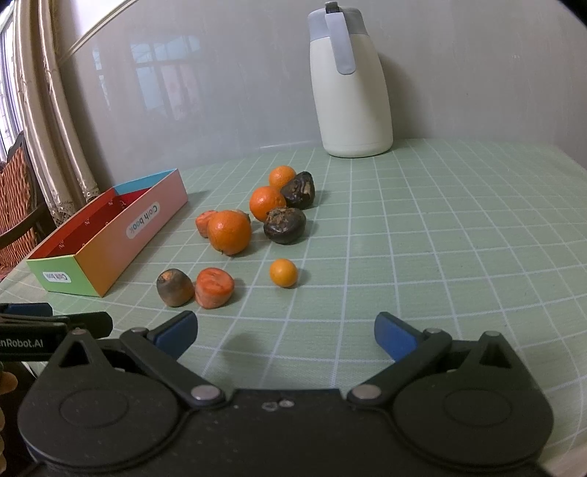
- What's the camera's distance to the spot at pixel (392, 412)?
a: 48 millimetres
b: 11 millimetres
c: 23 millimetres
d: 5 millimetres
- a
- the spot at pixel (334, 374) vs the spot at pixel (199, 290), which is further away
a: the spot at pixel (334, 374)
b: the spot at pixel (199, 290)
- b
- What distance is there between the spot at pixel (199, 290) and the spot at pixel (392, 412)?
a: 112 millimetres
b: 72 millimetres
c: 176 millimetres
- c
